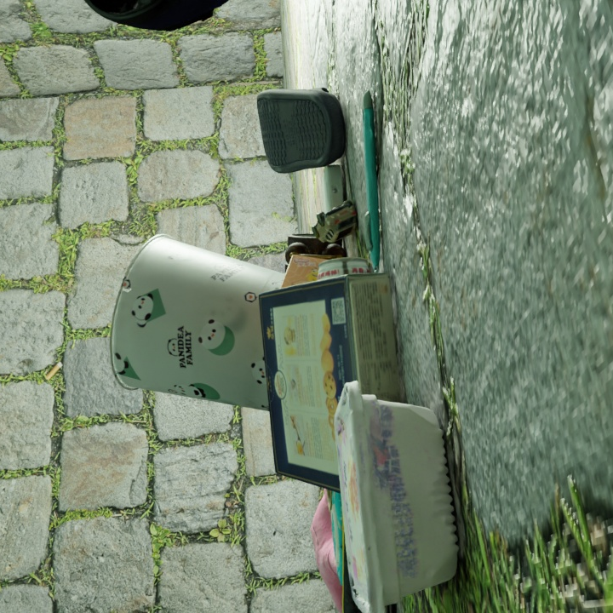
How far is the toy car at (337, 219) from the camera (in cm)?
89.0
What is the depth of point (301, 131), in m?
0.97
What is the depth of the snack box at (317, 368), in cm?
69.4
